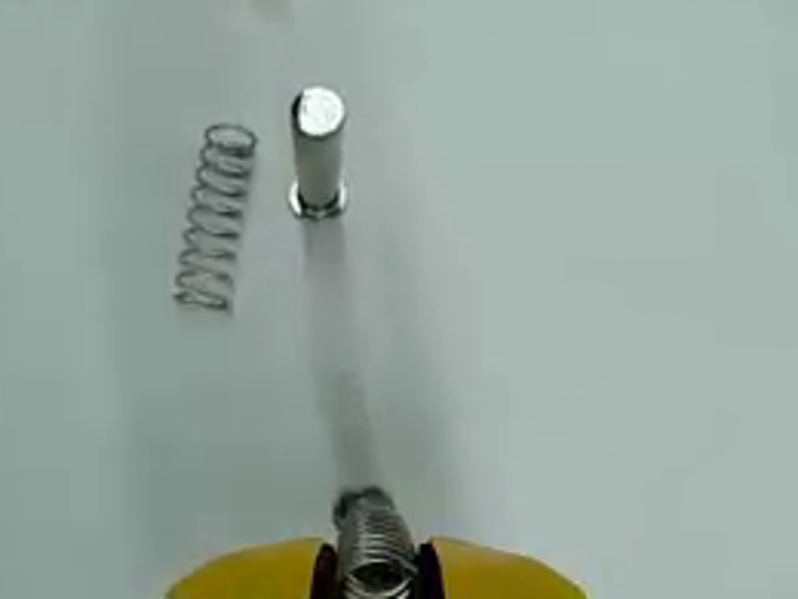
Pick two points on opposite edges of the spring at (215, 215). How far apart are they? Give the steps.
Physical size ≈ 5.7 cm
Endpoints: (201, 309), (229, 123)
Apparent size = √((229 - 201)² + (309 - 123)²) = 188 px
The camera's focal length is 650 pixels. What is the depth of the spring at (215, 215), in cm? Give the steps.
Depth = focal length × physical size / apparent size = 650 × 5.7 / 188 = 19.7 cm
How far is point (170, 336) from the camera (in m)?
0.179
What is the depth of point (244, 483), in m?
0.169
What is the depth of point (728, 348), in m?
0.186
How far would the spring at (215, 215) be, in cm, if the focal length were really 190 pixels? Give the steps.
Depth = focal length × physical size / apparent size = 190 × 5.7 / 188 = 5.8 cm
